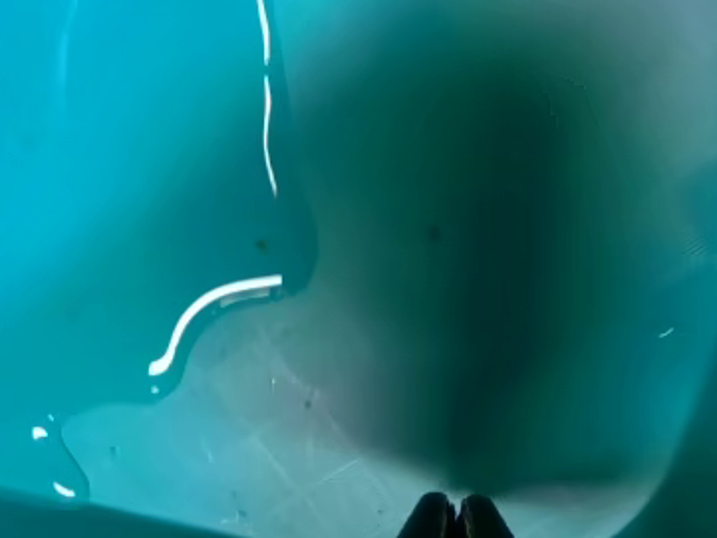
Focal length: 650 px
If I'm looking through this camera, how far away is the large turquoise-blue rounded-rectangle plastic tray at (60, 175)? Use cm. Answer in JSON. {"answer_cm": 10.3}
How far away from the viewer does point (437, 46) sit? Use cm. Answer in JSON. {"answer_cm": 8.7}
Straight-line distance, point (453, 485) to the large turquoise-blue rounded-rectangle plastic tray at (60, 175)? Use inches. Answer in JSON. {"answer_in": 3.0}
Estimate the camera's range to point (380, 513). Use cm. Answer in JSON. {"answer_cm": 10.7}
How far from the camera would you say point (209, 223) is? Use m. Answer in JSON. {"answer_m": 0.100}
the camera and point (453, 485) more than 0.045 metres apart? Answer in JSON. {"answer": true}
